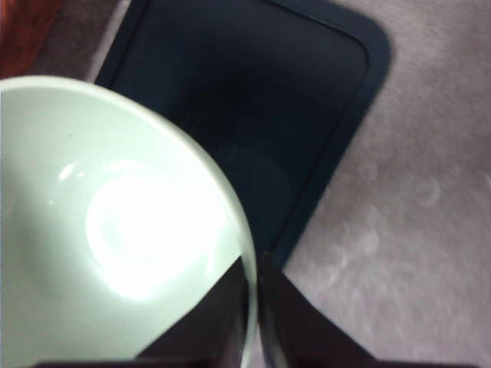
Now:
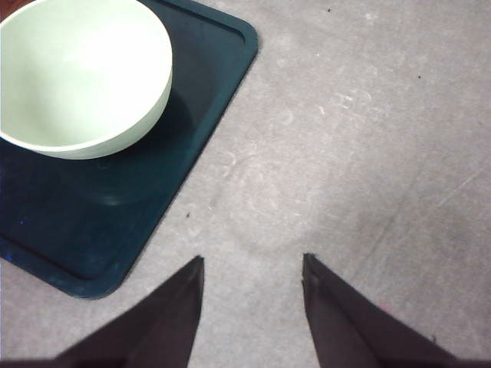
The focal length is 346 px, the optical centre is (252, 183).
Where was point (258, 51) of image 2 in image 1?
[390, 68]
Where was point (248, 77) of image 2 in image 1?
[369, 119]
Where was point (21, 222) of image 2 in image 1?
hidden
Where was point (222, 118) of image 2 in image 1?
[328, 190]
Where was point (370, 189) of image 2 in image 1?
out of view
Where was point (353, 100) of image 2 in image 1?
out of view
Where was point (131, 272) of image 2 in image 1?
out of view
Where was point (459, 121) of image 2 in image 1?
out of view
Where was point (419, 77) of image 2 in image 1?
out of view
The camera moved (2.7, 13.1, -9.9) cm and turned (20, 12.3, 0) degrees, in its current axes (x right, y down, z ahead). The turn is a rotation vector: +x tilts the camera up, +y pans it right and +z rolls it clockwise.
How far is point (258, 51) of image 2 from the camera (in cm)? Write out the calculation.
Same point in image 1: (390, 68)
Lens distortion: small
Without the rotation = (390, 68) rotated by (-20, -12.3, 0) degrees = (304, 196)
Parallax in y = 196 - 51 = 145 px
Pixels from centre = 196 - 183 = 13 px
Depth = (focal length * move down - pixels from centre * move ahead) / parallax = (346 * 13.1 - 13 * (-9.9)) / 145 = (4532.6 - (-128.7)) / 145 = 4661.3 / 145 = 32.1 cm
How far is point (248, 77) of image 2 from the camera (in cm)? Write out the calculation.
Same point in image 1: (369, 119)
Lens distortion: small
Without the rotation = (369, 119) rotated by (-20, -12.3, 0) degrees = (290, 242)
Parallax in y = 242 - 77 = 165 px
Pixels from centre = 242 - 183 = 59 px
Depth = (focal length * move down - pixels from centre * move ahead) / parallax = (346 * 13.1 - 59 * (-9.9)) / 165 = (4532.6 - (-584.1)) / 165 = 5116.7 / 165 = 31.0 cm
